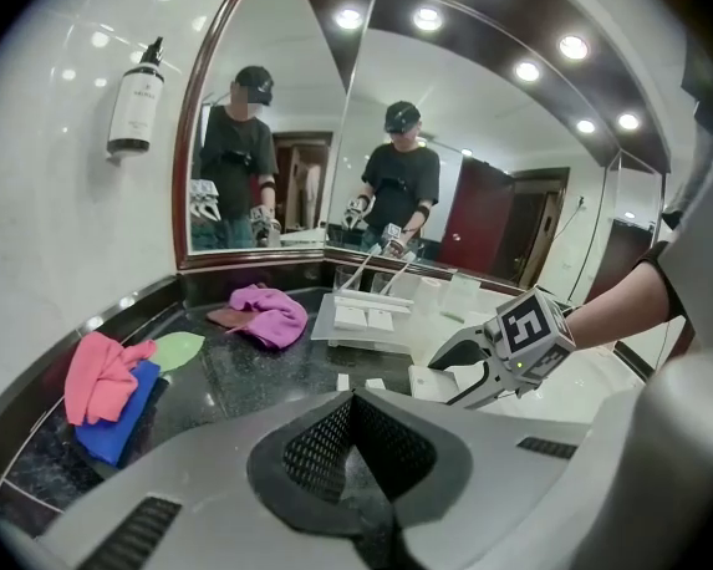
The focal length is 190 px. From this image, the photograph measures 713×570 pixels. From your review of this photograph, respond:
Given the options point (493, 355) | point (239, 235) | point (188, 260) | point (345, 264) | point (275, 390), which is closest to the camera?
point (493, 355)

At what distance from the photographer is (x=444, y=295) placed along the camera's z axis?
59.1 cm

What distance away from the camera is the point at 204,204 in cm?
31.1

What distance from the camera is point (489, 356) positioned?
223 mm

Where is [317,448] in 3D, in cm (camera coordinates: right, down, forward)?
(-1.6, 6.8, 6.1)

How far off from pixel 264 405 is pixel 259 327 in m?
0.15

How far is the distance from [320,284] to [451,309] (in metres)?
0.44

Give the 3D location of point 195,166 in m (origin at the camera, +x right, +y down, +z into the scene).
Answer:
(-0.311, -0.238, 0.263)

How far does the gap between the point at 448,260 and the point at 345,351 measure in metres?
1.98

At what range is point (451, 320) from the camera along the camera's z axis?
56.7 centimetres

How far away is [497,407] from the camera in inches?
10.42

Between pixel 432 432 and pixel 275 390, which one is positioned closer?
pixel 432 432

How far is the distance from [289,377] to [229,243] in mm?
326

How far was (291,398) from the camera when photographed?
0.770 ft

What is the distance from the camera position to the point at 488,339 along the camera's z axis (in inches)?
9.04

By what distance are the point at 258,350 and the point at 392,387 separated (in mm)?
248

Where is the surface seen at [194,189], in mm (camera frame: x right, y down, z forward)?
(-322, -196, 282)

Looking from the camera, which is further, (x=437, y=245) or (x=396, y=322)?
(x=437, y=245)

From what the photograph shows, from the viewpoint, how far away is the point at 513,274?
2.22 metres

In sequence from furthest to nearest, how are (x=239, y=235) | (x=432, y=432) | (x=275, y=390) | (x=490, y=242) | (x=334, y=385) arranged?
1. (x=490, y=242)
2. (x=239, y=235)
3. (x=334, y=385)
4. (x=275, y=390)
5. (x=432, y=432)

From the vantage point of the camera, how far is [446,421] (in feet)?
0.19

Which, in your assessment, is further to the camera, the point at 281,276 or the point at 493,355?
the point at 281,276

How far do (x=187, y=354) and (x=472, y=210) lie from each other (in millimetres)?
2377
